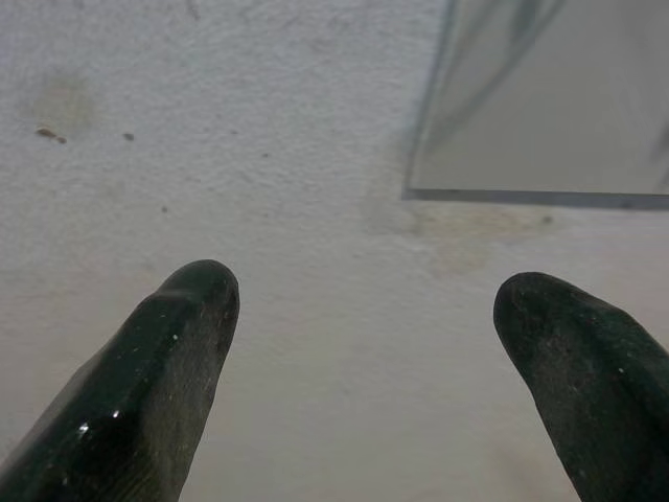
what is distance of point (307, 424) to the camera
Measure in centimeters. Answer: The camera is 27.5 centimeters from point (307, 424).
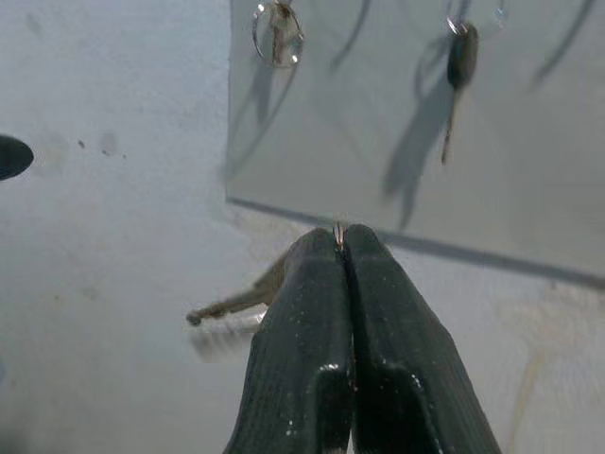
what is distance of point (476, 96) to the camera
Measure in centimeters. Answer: The camera is 23.2 centimeters from point (476, 96).
